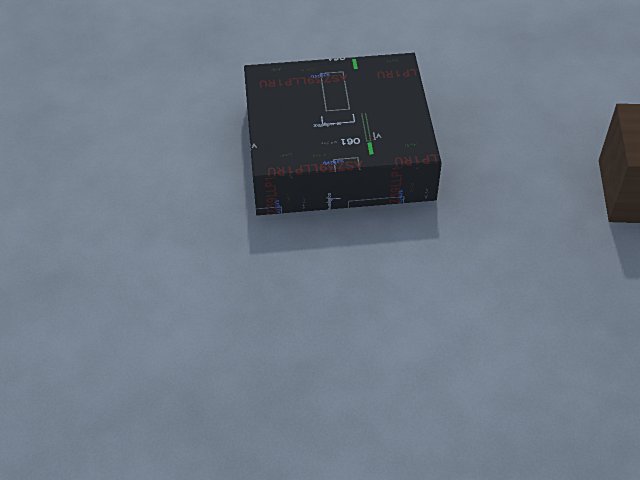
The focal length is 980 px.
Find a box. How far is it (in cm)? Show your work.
Position in the image: (340, 134)
Endpoints: (250, 140), (432, 125)
Size in pixels = sqrt((432 - 250)^2 + (140 - 125)^2) = 183 px
Physical size ≈ 8.4 cm
Distance from the camera = focal length * physical size / size in pixels = 980 * 8.4 / 183 = 45.0 cm
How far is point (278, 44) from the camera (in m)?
0.532
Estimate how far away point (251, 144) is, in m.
0.448
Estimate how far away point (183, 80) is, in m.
0.515
